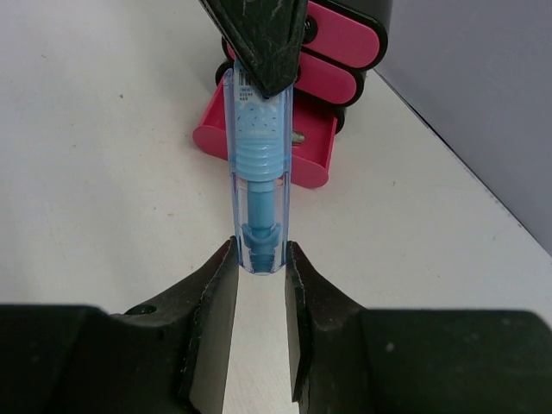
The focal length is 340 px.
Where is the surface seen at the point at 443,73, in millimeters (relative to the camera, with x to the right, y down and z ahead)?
(310, -256, 618)

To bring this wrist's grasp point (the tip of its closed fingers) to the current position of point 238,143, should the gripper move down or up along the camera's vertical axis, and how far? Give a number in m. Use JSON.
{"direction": "up", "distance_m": 0.043}

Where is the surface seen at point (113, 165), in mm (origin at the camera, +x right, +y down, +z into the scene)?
(-190, -55, 393)

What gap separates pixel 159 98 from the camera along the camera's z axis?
1.553ft

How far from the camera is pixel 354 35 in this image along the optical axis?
14.91 inches

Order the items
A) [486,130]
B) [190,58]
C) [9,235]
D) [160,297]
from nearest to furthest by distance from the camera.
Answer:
1. [160,297]
2. [9,235]
3. [190,58]
4. [486,130]

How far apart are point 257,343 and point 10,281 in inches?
9.05

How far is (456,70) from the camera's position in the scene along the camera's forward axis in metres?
0.60

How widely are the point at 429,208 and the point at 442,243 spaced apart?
60mm

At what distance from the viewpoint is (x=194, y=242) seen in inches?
14.48

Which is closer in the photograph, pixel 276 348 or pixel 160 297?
pixel 160 297

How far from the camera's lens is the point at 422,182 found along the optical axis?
53.2 cm

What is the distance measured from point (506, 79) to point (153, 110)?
0.55 meters

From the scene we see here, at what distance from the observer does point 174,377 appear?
6.0 cm

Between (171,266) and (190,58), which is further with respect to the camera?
(190,58)

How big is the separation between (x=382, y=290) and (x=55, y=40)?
56.5cm

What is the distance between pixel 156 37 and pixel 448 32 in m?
0.50

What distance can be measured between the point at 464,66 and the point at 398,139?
175 mm

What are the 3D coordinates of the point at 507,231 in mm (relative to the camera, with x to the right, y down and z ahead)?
(365, 31, 527)

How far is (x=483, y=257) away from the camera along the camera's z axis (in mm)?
480

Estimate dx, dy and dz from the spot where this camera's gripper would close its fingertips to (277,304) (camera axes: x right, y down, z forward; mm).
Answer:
(7, 80, 206)

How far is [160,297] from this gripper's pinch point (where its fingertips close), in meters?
0.07

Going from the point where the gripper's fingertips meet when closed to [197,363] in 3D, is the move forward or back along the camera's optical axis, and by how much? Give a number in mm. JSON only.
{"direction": "back", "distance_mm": 82}

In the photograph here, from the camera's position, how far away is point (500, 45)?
529 mm

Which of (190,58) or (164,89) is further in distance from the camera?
(190,58)

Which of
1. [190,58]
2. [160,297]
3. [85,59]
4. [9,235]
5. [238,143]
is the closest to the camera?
[160,297]

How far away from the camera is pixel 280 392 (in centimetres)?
30.9
